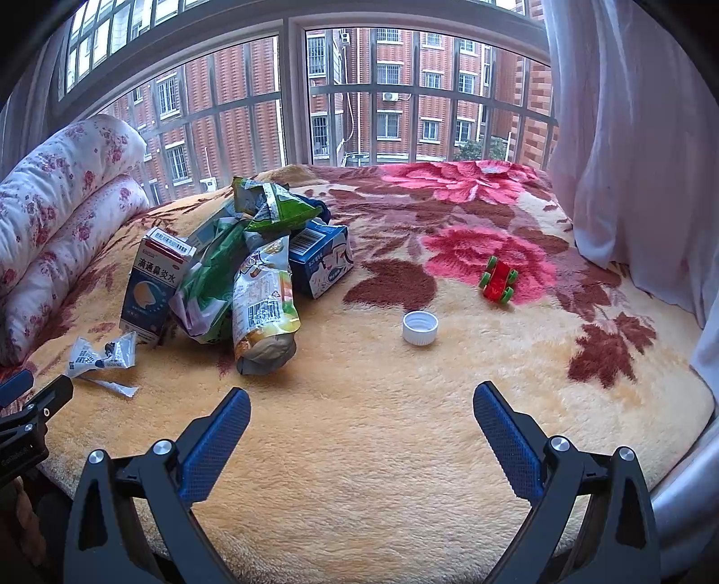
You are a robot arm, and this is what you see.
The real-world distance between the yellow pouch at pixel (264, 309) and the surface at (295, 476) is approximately 5 in.
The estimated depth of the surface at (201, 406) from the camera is 7 in.
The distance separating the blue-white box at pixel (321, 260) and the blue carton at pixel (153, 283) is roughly 7 in.
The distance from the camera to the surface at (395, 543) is 4 in.
